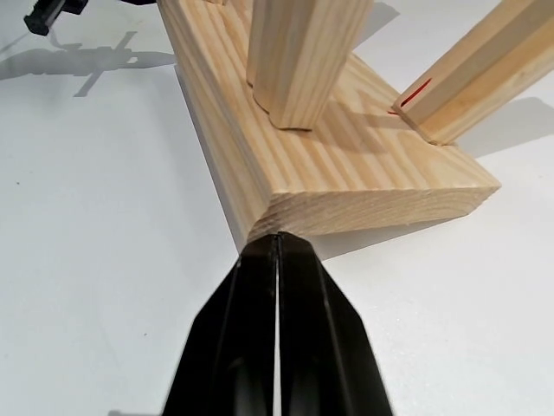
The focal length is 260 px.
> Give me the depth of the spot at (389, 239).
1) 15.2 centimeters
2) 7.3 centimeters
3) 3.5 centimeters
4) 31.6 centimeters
1
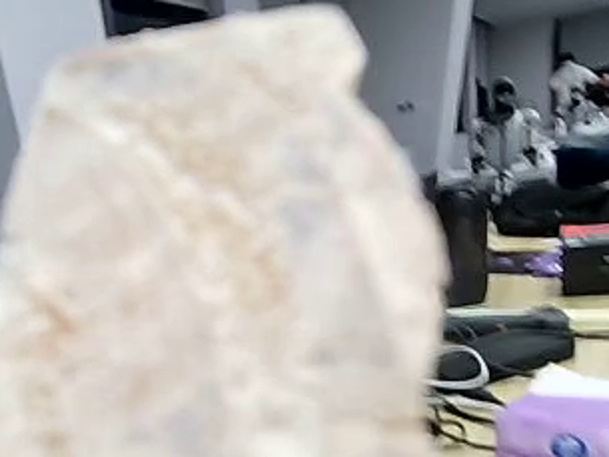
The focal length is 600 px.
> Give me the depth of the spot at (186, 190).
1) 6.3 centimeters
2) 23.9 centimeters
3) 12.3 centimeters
1
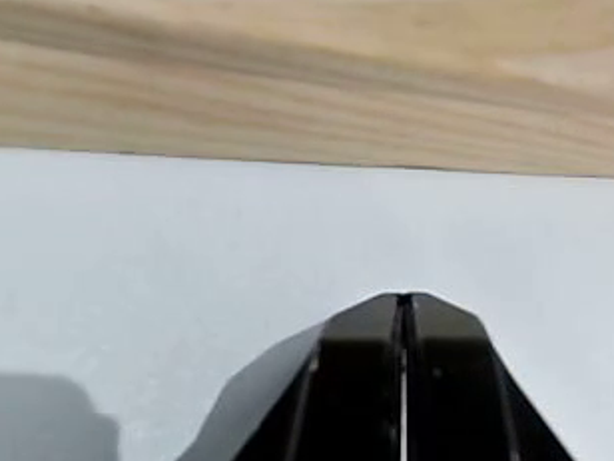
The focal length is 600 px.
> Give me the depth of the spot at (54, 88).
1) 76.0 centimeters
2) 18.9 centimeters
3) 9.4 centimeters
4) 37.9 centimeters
3
